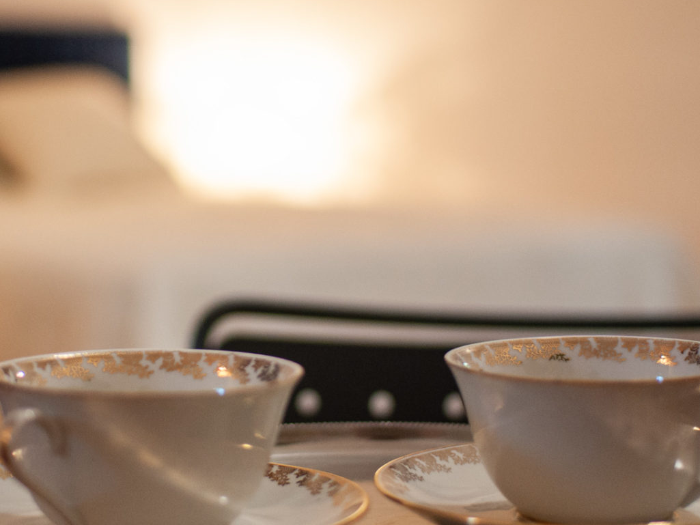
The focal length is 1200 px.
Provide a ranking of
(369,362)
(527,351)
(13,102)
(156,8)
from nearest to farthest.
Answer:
(527,351) < (369,362) < (13,102) < (156,8)

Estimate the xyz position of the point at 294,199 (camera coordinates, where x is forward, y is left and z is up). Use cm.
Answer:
(483, 22, 25)

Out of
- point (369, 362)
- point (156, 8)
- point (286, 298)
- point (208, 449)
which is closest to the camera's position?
point (208, 449)

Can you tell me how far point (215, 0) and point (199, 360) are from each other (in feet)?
14.6

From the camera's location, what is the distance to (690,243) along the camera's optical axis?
145 inches

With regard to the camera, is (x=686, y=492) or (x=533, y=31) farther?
(x=533, y=31)

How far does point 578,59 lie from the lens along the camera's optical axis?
3.90 metres

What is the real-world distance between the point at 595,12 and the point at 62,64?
6.09ft

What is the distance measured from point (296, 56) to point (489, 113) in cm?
99

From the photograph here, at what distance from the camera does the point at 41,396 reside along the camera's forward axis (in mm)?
457

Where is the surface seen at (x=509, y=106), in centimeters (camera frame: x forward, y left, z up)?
(412, -54, 53)

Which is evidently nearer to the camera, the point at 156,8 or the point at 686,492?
the point at 686,492

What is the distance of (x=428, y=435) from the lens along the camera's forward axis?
2.82 feet

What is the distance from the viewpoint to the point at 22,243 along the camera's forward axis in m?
2.46

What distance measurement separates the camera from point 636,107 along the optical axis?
3.76 meters

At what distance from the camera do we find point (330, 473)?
64 centimetres

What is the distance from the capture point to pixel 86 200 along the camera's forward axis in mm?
3626

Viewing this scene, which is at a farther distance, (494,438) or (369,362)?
(369,362)

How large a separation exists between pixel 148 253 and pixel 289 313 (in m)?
1.13

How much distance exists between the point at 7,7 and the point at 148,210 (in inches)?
58.2

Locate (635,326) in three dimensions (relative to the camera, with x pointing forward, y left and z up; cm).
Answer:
(112, -26, -6)

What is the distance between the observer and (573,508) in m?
0.51

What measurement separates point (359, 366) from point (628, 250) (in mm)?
1777
